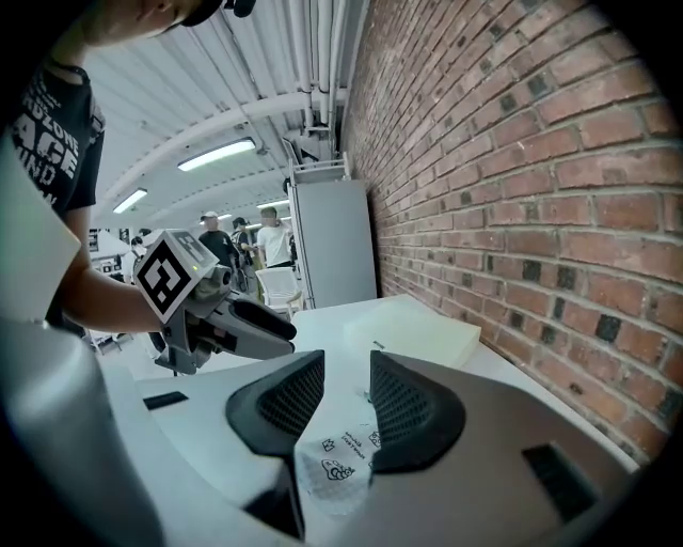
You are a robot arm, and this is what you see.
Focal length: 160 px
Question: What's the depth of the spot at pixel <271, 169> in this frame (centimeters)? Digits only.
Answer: 291.6

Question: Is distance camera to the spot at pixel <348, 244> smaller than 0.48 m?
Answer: Nope

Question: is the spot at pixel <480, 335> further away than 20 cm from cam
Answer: Yep

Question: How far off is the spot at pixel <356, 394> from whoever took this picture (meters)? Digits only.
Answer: 0.297

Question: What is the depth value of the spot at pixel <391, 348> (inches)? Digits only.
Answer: 13.8

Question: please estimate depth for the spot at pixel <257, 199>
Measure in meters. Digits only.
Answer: 3.648

